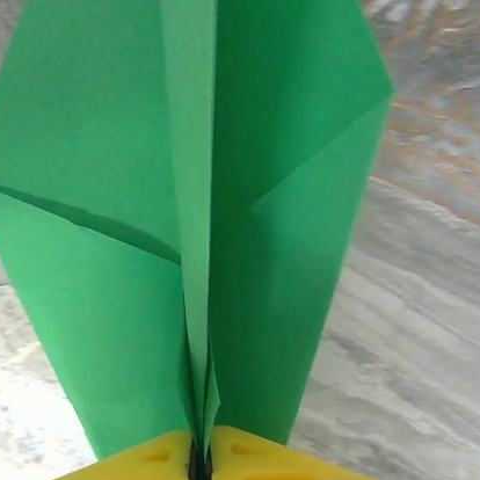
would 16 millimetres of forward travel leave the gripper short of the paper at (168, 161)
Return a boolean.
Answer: True
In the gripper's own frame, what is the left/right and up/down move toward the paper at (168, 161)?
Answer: 7 millimetres left and 51 millimetres up.
